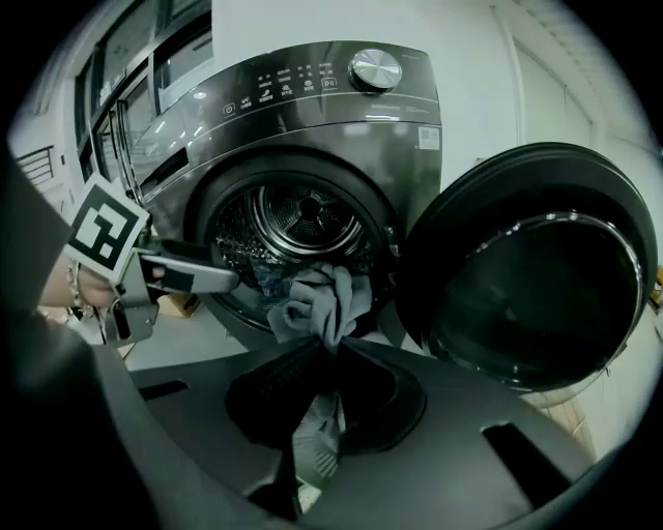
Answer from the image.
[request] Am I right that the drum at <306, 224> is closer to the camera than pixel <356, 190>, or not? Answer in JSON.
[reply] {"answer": false}
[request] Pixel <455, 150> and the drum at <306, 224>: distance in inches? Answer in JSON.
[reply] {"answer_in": 25.6}
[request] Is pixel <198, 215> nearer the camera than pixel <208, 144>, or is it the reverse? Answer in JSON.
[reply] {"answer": "pixel <208, 144>"}
